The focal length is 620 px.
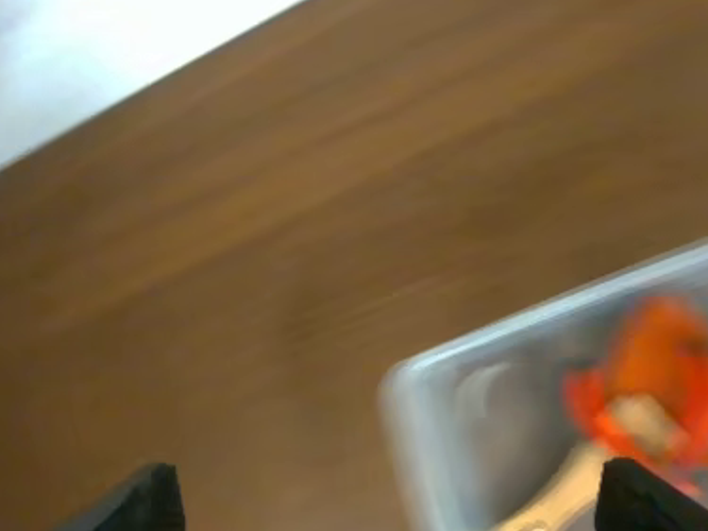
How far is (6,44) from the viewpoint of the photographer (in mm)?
408

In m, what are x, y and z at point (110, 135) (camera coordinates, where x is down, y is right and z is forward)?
(-0.104, -0.194, 0.505)

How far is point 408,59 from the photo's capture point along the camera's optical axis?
0.434m

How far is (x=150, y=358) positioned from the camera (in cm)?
47.0

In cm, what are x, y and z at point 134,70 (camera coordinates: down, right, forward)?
(-14.7, -16.5, 47.8)

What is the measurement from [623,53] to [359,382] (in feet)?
0.915

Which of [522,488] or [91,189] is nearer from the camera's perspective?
[522,488]

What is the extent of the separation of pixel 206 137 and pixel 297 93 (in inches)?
3.09

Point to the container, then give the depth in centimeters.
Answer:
(440, 409), 40.0 centimeters

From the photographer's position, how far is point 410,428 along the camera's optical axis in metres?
0.316

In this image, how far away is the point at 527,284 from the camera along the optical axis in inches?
15.42

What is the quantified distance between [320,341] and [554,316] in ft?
0.523

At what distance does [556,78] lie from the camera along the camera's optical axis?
0.401 metres

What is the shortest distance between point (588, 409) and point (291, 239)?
9.06 inches

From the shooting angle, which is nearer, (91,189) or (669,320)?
(669,320)

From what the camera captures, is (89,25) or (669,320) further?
(89,25)

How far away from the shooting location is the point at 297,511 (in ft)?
1.383

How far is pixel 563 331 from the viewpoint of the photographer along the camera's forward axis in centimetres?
38.0
